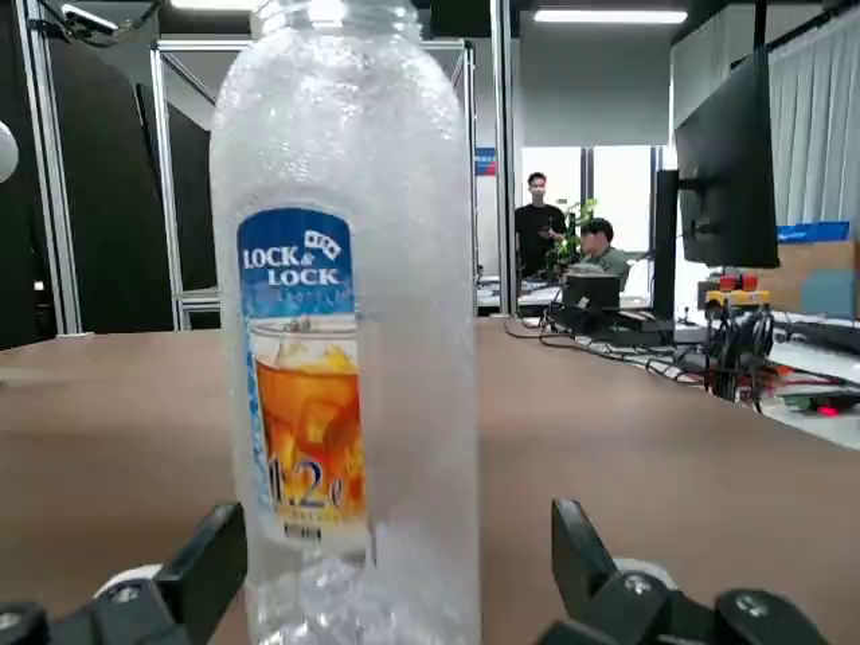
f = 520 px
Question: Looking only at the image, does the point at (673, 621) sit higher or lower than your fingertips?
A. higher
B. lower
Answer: B

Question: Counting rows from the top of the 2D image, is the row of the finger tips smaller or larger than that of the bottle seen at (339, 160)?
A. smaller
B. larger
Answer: B

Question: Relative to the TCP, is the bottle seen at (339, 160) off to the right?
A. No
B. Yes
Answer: A

